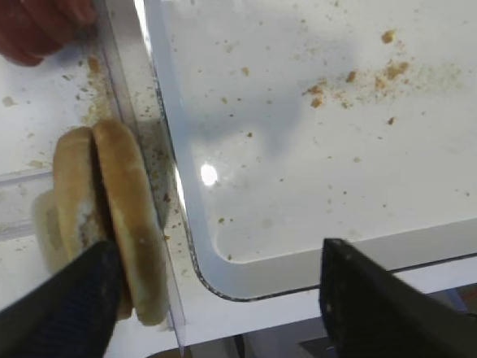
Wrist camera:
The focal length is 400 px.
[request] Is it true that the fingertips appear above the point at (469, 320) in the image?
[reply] yes
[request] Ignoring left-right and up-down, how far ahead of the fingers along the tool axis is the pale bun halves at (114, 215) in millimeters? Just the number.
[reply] 21
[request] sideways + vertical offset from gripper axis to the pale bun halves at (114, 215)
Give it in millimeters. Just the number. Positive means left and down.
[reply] (36, -8)
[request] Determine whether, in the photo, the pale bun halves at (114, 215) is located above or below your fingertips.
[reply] above
